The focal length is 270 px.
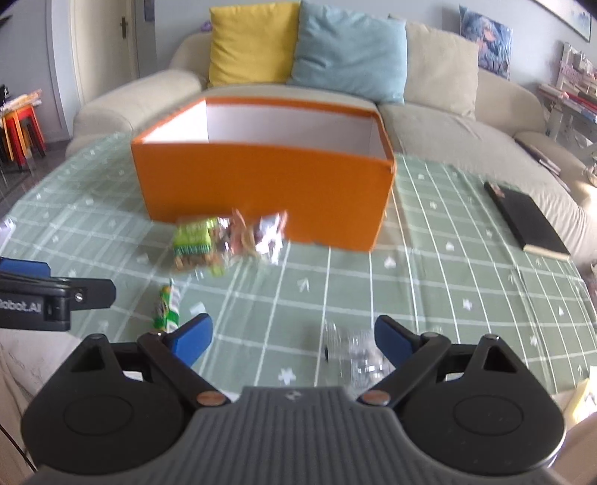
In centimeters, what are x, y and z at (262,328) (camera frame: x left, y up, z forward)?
(2.8, -6.9, 24.6)

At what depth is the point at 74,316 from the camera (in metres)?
0.229

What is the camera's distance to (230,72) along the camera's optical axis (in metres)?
0.963

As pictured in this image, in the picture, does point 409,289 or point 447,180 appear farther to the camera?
point 447,180

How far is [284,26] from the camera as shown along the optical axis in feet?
2.792

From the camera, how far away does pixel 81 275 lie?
271mm

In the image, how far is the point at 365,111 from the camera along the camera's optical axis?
1.299ft

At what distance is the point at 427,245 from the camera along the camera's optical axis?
339 millimetres

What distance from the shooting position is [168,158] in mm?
274

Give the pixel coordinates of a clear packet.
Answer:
(354, 354)

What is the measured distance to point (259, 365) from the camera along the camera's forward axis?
0.219 m

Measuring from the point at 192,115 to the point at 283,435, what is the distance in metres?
0.459

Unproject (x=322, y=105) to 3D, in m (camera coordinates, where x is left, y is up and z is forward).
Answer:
(-0.045, 0.234, 0.404)

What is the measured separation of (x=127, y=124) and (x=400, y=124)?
2.701 ft

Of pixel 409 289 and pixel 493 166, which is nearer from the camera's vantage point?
pixel 409 289

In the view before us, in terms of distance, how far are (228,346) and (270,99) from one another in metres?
0.376

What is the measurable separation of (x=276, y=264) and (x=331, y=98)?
747mm

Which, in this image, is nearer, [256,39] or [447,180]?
[447,180]
